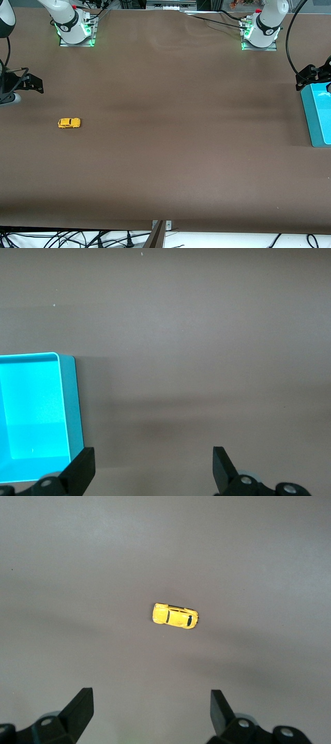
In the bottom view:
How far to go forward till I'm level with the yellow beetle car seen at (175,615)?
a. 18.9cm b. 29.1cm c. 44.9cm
b

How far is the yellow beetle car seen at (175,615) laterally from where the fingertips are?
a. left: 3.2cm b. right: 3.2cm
b

